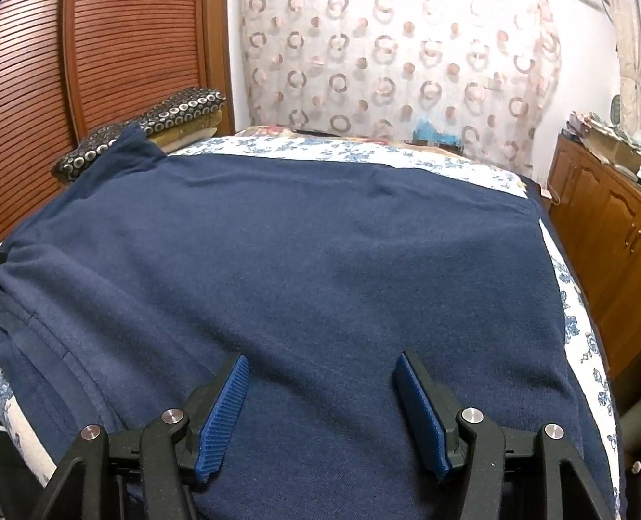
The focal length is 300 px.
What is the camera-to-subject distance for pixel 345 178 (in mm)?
267

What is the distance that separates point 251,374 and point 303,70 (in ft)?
7.778

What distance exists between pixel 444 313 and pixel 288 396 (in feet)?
0.244

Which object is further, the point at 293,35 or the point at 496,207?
the point at 293,35

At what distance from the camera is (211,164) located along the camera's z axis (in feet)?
1.084

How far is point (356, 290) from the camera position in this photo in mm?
146

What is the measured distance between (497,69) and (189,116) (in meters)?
2.004

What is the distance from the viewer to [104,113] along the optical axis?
31.33 inches

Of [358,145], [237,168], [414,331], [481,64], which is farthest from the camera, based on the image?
[481,64]

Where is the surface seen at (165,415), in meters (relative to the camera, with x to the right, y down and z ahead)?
(-0.046, 0.045, 0.070)

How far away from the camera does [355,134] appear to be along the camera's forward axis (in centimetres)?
211.9

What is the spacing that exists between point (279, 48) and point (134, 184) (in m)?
2.231

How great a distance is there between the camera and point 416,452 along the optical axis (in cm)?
8.1

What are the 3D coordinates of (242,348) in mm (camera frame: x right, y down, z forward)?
(-34, 39, 124)

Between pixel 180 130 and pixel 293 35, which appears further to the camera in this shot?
pixel 293 35

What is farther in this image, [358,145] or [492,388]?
[358,145]

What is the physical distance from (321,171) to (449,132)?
198.9 cm

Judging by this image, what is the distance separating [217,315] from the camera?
14.0 centimetres

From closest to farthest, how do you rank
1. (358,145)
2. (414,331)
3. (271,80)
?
(414,331) < (358,145) < (271,80)

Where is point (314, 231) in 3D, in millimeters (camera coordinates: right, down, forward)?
(-4, -19, 194)

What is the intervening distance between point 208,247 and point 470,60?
2.160 metres

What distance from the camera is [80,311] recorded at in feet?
0.457

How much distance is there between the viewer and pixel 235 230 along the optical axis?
0.204 m
